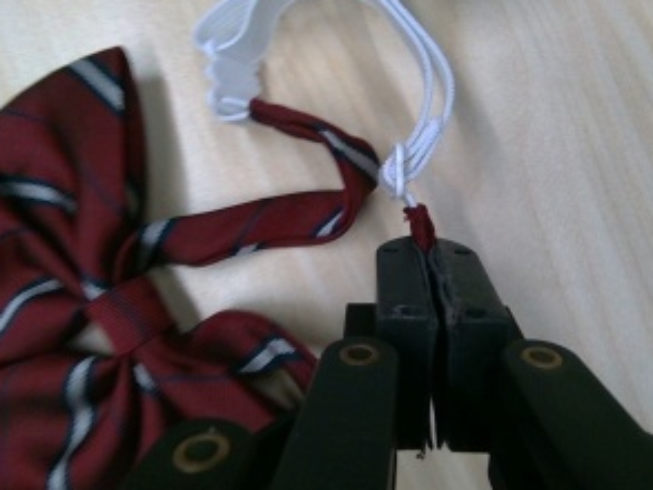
distance from the surface at (139, 183) to the surface at (39, 297) is roughly 3.8 cm
The depth of the surface at (553, 310) is 12.4 cm.
The estimated distance from the surface at (553, 310) to the surface at (469, 208) is 3.6 cm.
The direct distance between the surface at (70, 237) and the surface at (101, 442) works out to 5.2 cm.
The distance from the camera to the surface at (139, 183) is 13.1 cm.
